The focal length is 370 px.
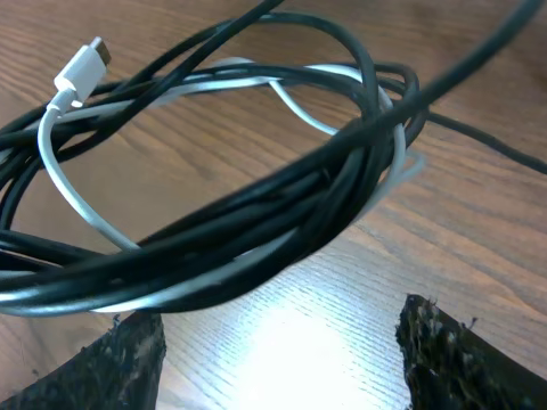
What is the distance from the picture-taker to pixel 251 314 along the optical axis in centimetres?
30.7

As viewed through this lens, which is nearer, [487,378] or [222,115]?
[487,378]

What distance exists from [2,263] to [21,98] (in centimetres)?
44.1

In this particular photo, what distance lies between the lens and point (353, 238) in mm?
276

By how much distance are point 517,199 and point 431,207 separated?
5.2 cm

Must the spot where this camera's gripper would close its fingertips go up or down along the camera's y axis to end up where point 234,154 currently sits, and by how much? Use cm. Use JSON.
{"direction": "up", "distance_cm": 7.8}

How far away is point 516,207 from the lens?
236mm

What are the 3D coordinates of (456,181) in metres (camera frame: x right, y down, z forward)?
(0.124, -0.016, 0.251)

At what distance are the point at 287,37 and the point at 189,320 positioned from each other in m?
0.259

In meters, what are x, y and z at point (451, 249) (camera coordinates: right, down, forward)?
(0.121, 0.031, 0.250)

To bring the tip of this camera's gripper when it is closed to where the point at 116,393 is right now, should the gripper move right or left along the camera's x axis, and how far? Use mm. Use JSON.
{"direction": "left", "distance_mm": 30}

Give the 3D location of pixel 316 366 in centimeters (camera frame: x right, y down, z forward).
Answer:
(3.3, 12.4, 28.5)

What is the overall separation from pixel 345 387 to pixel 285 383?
0.160 ft

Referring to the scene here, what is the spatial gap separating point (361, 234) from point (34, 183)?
0.372 meters

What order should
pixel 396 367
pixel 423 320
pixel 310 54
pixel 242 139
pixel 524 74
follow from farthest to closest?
pixel 242 139 → pixel 310 54 → pixel 396 367 → pixel 524 74 → pixel 423 320

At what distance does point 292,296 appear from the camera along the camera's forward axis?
0.294 metres

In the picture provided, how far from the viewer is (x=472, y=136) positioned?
24.8 cm

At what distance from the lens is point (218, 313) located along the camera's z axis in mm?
320

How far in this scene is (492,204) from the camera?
0.242 m

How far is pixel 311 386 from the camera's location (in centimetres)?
28.6

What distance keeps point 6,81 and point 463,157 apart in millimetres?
514

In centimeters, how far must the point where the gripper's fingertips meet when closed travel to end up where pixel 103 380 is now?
4.2

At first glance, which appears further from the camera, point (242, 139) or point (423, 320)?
point (242, 139)

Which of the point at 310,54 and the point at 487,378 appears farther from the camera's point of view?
the point at 310,54

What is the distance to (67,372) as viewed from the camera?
0.203 feet

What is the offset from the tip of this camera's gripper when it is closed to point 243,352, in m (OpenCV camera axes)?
(-0.025, 0.089, 0.215)

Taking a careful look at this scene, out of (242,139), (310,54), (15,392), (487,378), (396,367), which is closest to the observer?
(487,378)
